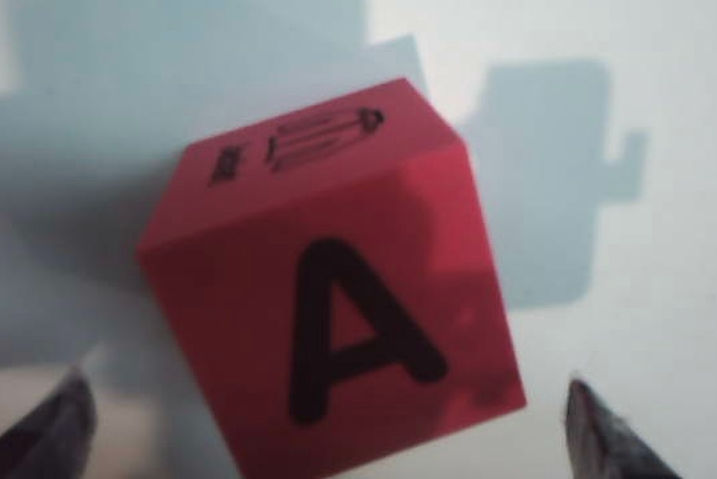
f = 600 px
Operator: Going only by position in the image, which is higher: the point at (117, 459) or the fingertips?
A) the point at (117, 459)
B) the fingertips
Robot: B) the fingertips
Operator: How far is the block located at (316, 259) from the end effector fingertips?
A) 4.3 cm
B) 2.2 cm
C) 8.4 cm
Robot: B) 2.2 cm
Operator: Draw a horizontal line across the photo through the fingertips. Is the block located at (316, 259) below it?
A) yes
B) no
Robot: B) no
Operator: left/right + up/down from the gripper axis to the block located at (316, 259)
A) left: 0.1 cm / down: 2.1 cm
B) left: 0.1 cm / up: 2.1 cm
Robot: B) left: 0.1 cm / up: 2.1 cm
